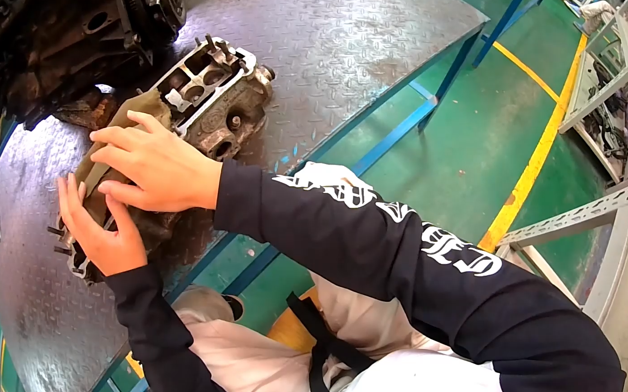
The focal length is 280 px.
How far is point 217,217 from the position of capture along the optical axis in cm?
26.4

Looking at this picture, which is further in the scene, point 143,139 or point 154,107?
point 154,107

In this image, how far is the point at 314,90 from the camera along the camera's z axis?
47.5 cm

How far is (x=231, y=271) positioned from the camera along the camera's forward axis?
3.506 ft

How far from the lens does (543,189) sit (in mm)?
1084

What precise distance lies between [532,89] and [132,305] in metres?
2.126

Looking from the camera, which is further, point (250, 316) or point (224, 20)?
point (250, 316)

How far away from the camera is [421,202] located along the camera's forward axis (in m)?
1.099

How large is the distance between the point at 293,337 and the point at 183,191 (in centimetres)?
46.7

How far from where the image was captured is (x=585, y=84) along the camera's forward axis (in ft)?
4.052

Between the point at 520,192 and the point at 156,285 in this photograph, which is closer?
the point at 156,285

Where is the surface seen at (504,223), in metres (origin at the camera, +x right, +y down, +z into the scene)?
(0.858, 0.116, 1.037)

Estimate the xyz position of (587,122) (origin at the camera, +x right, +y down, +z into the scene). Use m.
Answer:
(1.660, -0.507, 1.030)

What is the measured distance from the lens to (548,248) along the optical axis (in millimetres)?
1014

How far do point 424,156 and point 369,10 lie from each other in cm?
78.5

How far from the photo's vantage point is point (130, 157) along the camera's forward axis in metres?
0.232

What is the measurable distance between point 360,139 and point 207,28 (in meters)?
0.815

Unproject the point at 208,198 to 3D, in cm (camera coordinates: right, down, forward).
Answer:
(-10.9, 0.2, 27.2)

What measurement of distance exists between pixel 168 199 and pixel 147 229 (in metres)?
0.143

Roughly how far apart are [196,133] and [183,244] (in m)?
0.178

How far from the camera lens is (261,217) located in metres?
0.278

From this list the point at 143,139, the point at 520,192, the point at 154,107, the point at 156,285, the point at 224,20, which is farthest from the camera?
the point at 520,192

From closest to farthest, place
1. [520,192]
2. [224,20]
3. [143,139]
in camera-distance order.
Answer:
[143,139], [224,20], [520,192]
